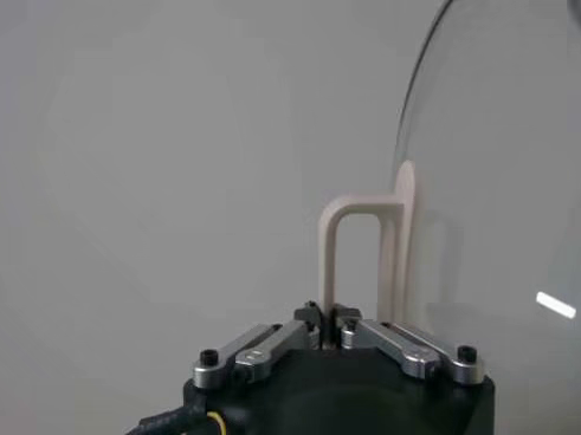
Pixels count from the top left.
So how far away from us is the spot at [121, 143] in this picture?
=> 632 millimeters
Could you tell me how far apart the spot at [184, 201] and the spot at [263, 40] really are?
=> 269 millimeters
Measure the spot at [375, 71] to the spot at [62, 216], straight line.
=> 566 millimeters
